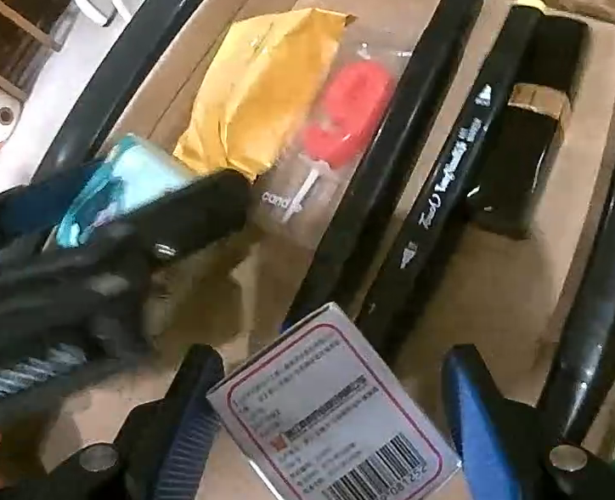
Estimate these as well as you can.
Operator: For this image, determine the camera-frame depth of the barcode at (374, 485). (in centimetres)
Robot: 10.1 cm
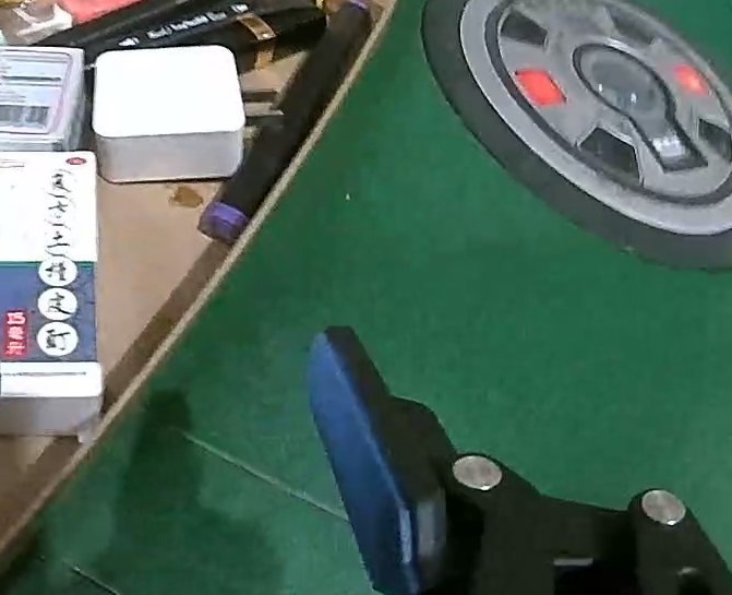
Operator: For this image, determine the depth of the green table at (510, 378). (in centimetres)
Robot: 22.5 cm
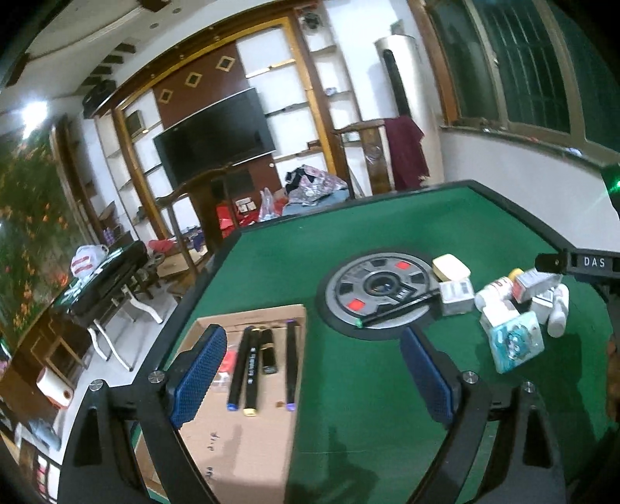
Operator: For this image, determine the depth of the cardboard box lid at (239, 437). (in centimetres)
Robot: 21.2 cm
